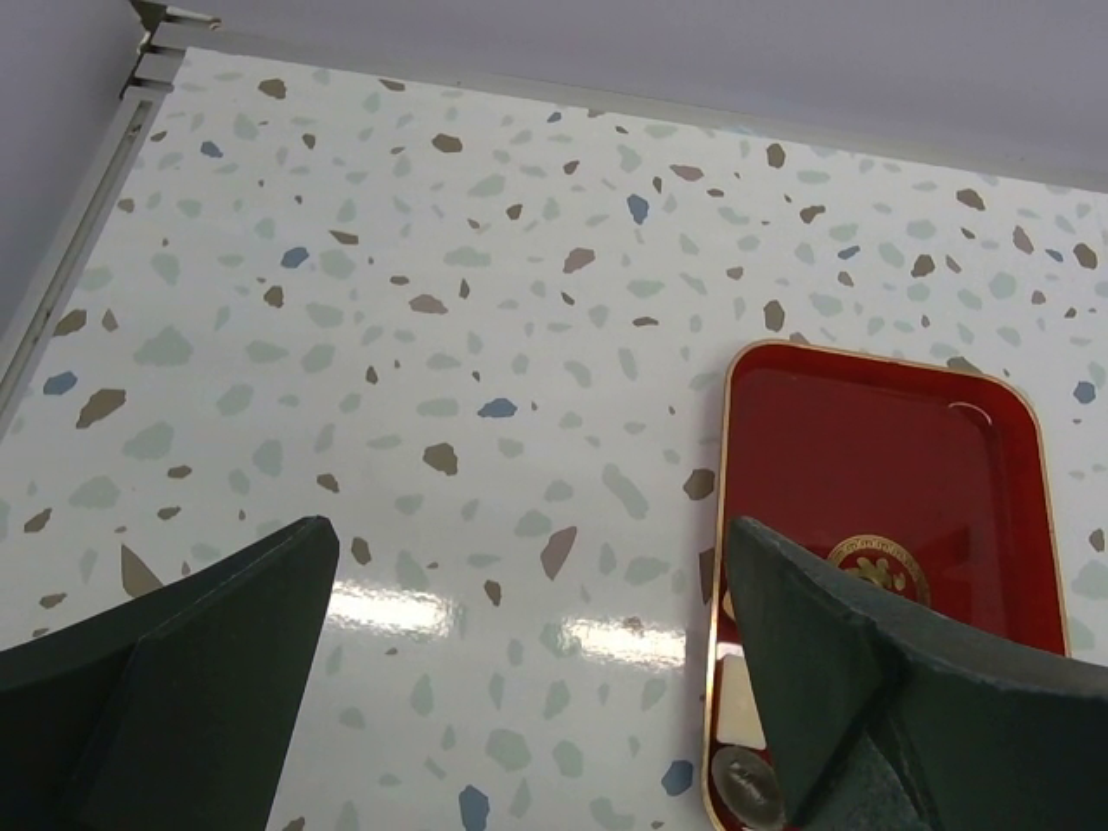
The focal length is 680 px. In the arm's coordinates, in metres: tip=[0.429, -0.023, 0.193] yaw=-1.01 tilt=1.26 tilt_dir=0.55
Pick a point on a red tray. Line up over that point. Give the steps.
Red tray: at (897, 468)
Where the gripper would land: (519, 629)
Offset right in the picture ≈ 0.196 m
Offset up in the picture ≈ 0.083 m
Picture right, in the arm's axes = (cos(yaw), sin(yaw)) = (cos(-1.01), sin(-1.01)) = (0.532, -0.847)
Picture up, in the arm's axes = (-sin(yaw), cos(yaw)) = (0.847, 0.532)
Move = offset right × picture right + offset up × picture up = 0.196 × (0.532, -0.847) + 0.083 × (0.847, 0.532) = (0.175, -0.122) m
Goal = tip + move = (0.429, -0.023) + (0.175, -0.122) = (0.604, -0.145) m
Length of the move = √(0.175² + (-0.122)²) = 0.213 m
Lined up already (within 0.02 m)? 0.213 ≥ 0.02, so no
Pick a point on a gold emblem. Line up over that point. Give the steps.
Gold emblem: at (871, 558)
Where the gripper would land: (519, 629)
Offset right in the picture ≈ 0.173 m
Offset up in the picture ≈ 0.035 m
Picture right, in the arm's axes = (cos(yaw), sin(yaw)) = (cos(-1.01), sin(-1.01)) = (0.532, -0.847)
Picture up, in the arm's axes = (-sin(yaw), cos(yaw)) = (0.847, 0.532)
Move = offset right × picture right + offset up × picture up = 0.173 × (0.532, -0.847) + 0.035 × (0.847, 0.532) = (0.122, -0.128) m
Goal = tip + move = (0.429, -0.023) + (0.122, -0.128) = (0.551, -0.151) m
Length of the move = √(0.122² + (-0.128)²) = 0.177 m
Lined up already (within 0.02 m)? 0.177 ≥ 0.02, so no
